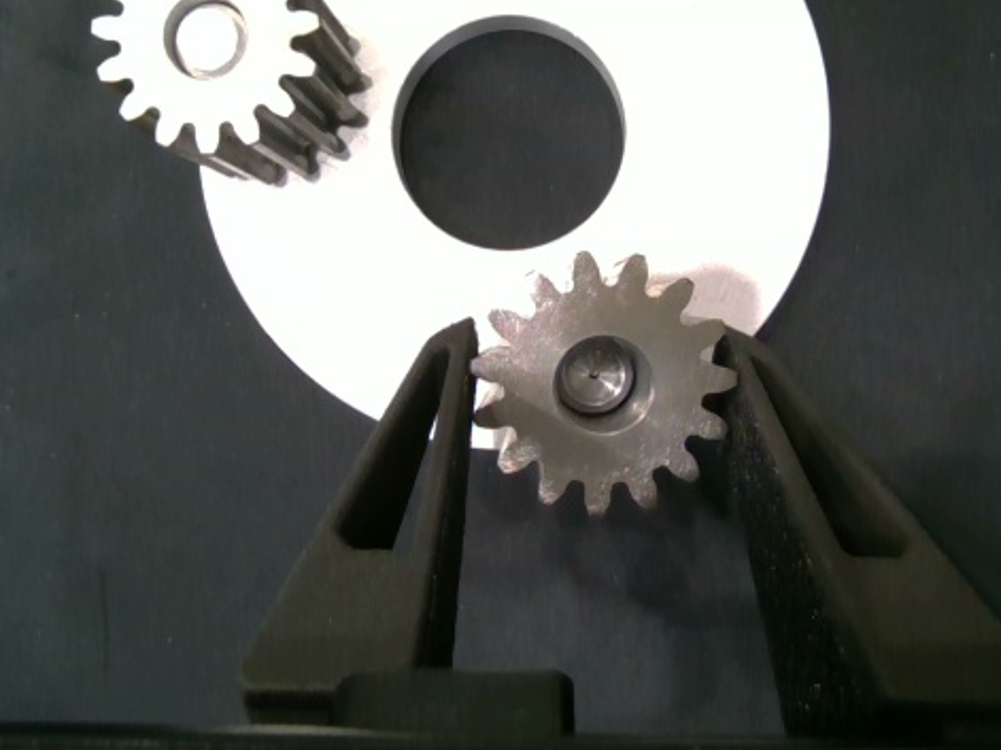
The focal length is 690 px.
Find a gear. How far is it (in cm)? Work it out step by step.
Location: (602, 370)
Edges: (501, 447), (711, 321)
Span in the image = √((711 − 501)² + (447 − 321)²) = 245 px
Actual span ≈ 3.9 cm
Depth = focal length × actual span ÷ span in the image = 690 × 3.9 ÷ 245 = 11.0 cm
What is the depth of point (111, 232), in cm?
16.1
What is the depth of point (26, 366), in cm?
16.2
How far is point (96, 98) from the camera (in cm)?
16.0
